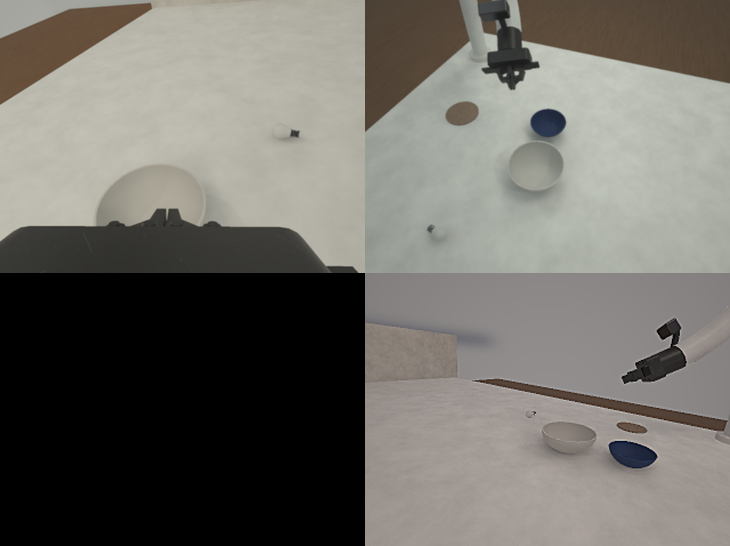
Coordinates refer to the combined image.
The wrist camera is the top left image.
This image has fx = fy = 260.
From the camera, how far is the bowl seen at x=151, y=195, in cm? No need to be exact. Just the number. 36
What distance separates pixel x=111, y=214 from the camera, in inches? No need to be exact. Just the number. 13
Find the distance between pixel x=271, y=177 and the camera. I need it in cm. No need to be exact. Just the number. 36
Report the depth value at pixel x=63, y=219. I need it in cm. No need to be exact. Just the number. 36
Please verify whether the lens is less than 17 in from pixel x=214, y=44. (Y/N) N.
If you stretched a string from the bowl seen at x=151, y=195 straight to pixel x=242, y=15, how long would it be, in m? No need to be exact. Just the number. 0.87
